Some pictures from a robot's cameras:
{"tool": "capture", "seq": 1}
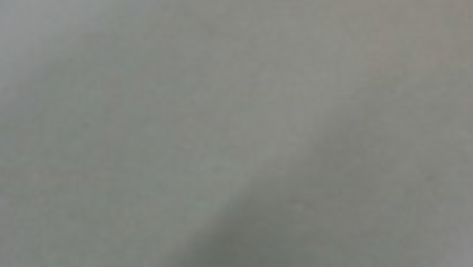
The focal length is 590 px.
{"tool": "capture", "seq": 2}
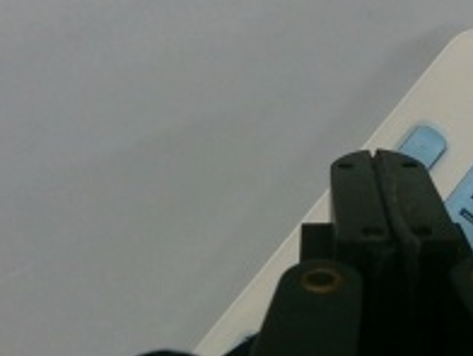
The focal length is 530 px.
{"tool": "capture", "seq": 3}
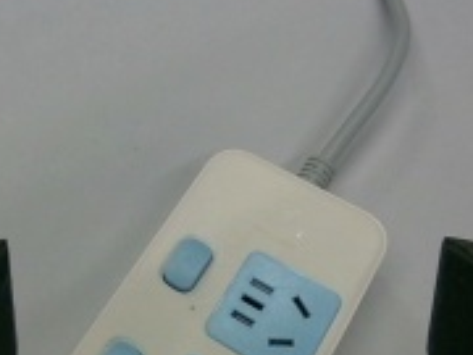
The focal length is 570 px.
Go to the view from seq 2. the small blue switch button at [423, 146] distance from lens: 158 millimetres
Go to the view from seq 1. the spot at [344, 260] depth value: 155 millimetres
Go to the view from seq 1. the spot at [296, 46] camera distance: 179 millimetres
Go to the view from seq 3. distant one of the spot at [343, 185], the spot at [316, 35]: the spot at [316, 35]
